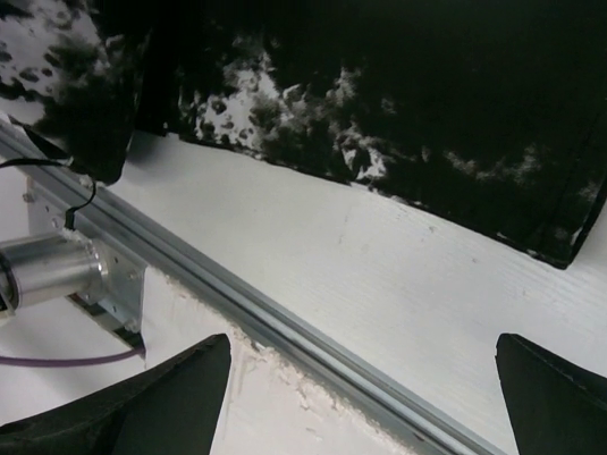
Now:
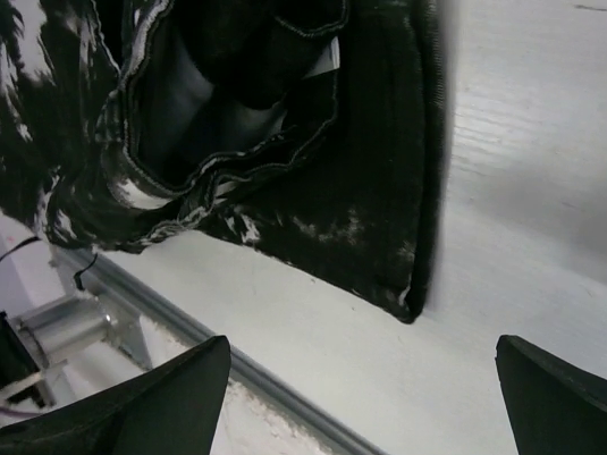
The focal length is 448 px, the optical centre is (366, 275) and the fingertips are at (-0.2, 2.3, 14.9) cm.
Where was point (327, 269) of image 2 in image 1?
[470, 211]
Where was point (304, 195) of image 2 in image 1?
[471, 129]
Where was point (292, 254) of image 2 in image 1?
[425, 194]
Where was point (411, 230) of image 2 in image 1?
[601, 171]
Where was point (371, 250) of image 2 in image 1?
[542, 189]
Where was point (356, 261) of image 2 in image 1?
[516, 202]
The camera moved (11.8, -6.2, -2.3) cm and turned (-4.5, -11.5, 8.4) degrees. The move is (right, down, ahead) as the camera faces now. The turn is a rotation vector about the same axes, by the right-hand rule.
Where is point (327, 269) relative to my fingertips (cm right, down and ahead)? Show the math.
Match in image 1: (470, 211)
Lens distortion: small
Without the rotation = (470, 211) rotated by (4.5, 11.5, -8.4) degrees = (559, 146)
Parallax in x = 559 - 327 = 232 px
Pixels from centre = 559 - 366 = 193 px
Depth = (focal length * move right - pixels from centre * move ahead) / parallax = (448 * 11.8 - 193 * (-2.3)) / 232 = (5286.4 - (-443.9)) / 232 = 5730.3 / 232 = 24.7 cm
Right of the camera = (x - centre x) * depth / focal length = (327 - 366) * 24.7 / 448 = -2.2 cm
Down from the camera = (y - centre y) * depth / focal length = (269 - 275) * 24.7 / 448 = -0.3 cm
From the fingertips = (right, down, depth) - fingertips = (-2.2, -0.3, 24.7) - (-0.2, 2.3, 14.9) = (-2.0, -2.6, 9.8) cm
Would the fingertips close on that exact spot? no
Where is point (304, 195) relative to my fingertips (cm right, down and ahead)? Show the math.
Match in image 1: (471, 129)
Lens distortion: small
Without the rotation = (471, 129) rotated by (4.5, 11.5, -8.4) degrees = (549, 55)
Parallax in x = 549 - 304 = 245 px
Pixels from centre = 549 - 366 = 183 px
Depth = (focal length * move right - pixels from centre * move ahead) / parallax = (448 * 11.8 - 183 * (-2.3)) / 245 = (5286.4 - (-420.9)) / 245 = 5707.3 / 245 = 23.3 cm
Right of the camera = (x - centre x) * depth / focal length = (304 - 366) * 23.3 / 448 = -3.2 cm
Down from the camera = (y - centre y) * depth / focal length = (195 - 275) * 23.3 / 448 = -4.2 cm
From the fingertips = (right, down, depth) - fingertips = (-3.2, -4.2, 23.3) - (-0.2, 2.3, 14.9) = (-3.0, -6.5, 8.4) cm
Would the fingertips close on that exact spot? no
